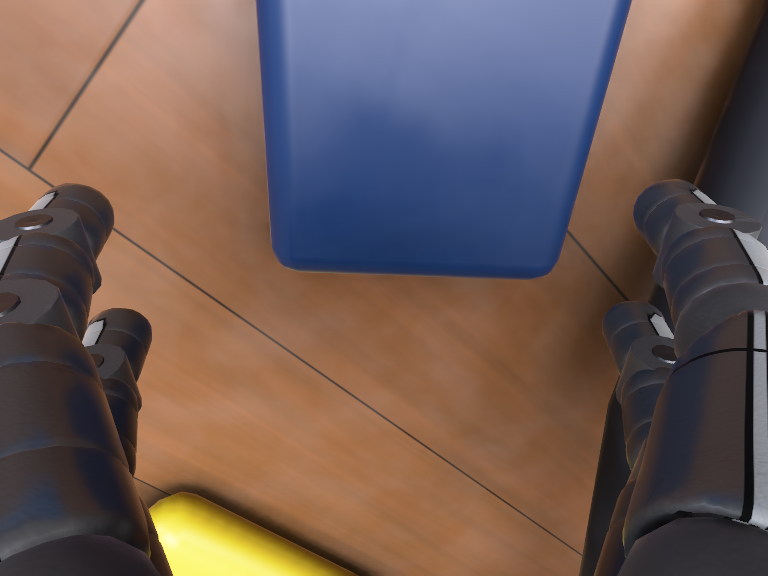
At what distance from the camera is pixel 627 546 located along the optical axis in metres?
0.053

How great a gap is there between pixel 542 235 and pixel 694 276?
0.106 metres

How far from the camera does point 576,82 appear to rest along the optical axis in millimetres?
162

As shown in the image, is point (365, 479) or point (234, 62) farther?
point (365, 479)

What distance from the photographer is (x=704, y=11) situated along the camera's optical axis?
17.9 cm

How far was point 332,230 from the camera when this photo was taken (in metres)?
0.186

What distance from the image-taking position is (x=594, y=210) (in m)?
0.219

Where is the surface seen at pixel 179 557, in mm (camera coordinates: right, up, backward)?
(-116, -152, -279)

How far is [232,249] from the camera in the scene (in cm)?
22.2

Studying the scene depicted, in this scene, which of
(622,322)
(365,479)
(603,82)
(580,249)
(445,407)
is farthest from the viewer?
(365,479)

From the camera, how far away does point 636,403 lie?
0.113 m

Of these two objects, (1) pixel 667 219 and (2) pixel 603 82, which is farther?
(2) pixel 603 82

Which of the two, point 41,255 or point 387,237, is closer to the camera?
point 41,255

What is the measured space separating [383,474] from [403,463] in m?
0.016

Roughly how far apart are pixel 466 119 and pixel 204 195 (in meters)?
0.113

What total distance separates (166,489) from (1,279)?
0.887 feet

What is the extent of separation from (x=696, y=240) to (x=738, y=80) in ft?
0.403

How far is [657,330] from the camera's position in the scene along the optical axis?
0.131 metres

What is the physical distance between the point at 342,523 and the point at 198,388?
0.144 m

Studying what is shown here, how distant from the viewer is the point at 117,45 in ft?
0.582

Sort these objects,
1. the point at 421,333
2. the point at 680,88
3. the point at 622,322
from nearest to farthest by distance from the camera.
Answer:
the point at 622,322
the point at 680,88
the point at 421,333

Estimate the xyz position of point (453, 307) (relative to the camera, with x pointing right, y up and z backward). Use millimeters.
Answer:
(34, -10, -243)

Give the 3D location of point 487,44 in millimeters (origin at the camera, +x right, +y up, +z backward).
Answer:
(32, 76, -155)
